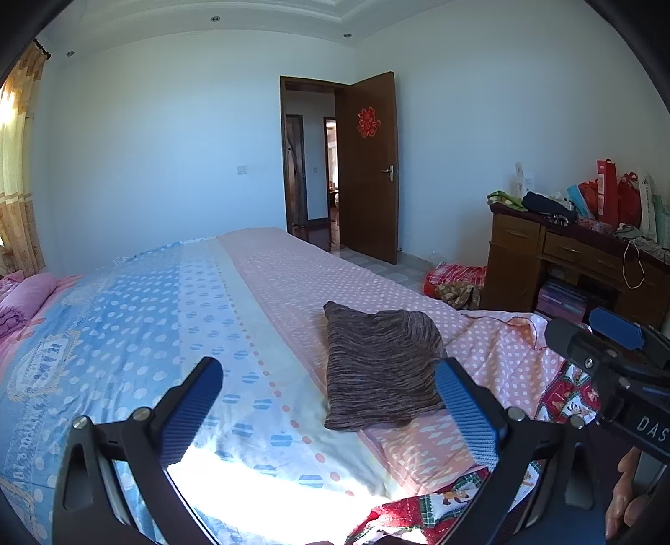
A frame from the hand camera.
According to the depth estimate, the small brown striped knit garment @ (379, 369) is 1.1 feet from the camera.
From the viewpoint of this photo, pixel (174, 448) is 0.2 feet away.
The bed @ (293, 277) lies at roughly 2.5 feet from the camera.
